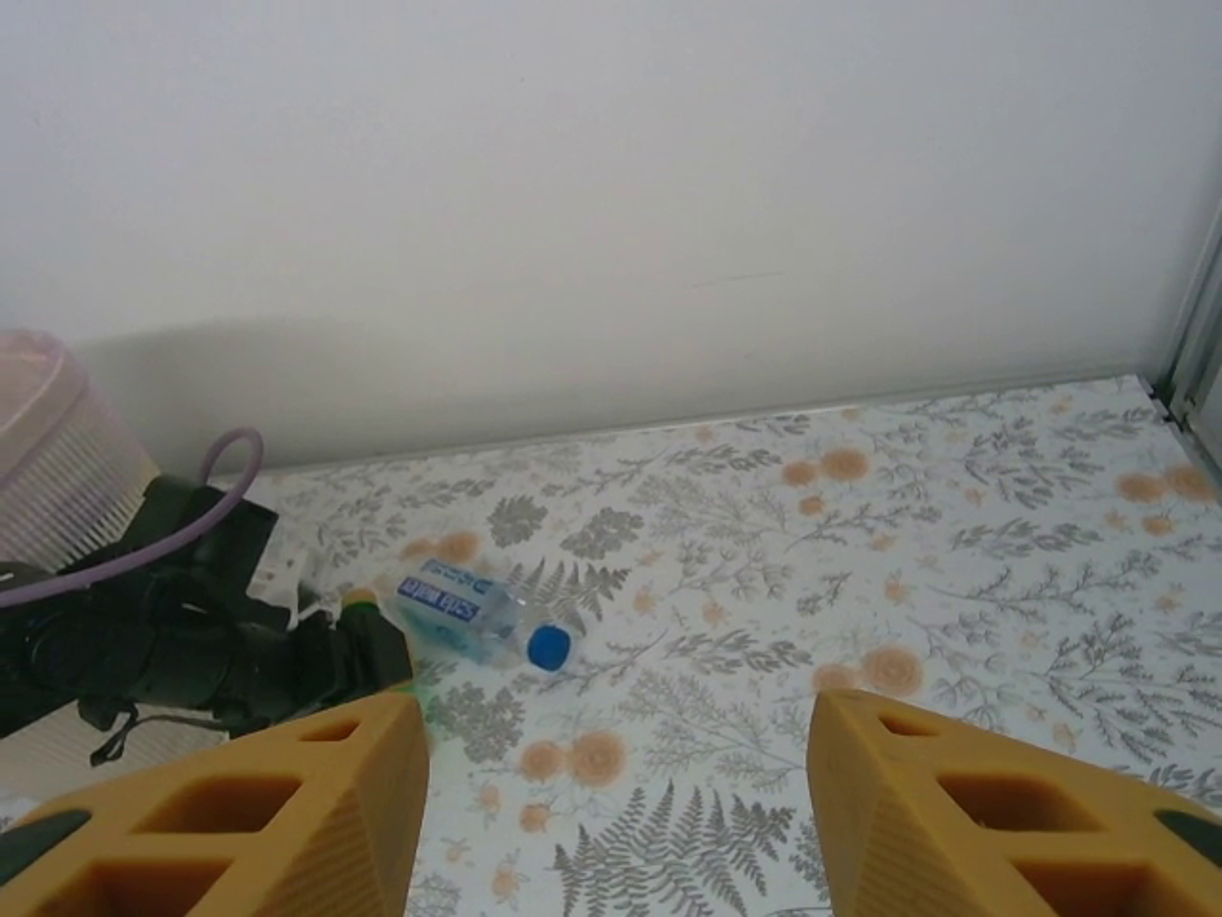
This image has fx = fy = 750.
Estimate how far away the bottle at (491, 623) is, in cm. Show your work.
Real size: about 14.8 cm
Edge pixels: (401, 585), (568, 656)
Apparent size = sqrt((568 - 401)^2 + (656 - 585)^2) = 181 px
Depth = focal length * real size / apparent size = 750 * 14.8 / 181 = 61.3 cm
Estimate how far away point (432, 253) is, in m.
0.69
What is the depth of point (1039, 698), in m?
0.49
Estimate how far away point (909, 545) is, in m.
0.59
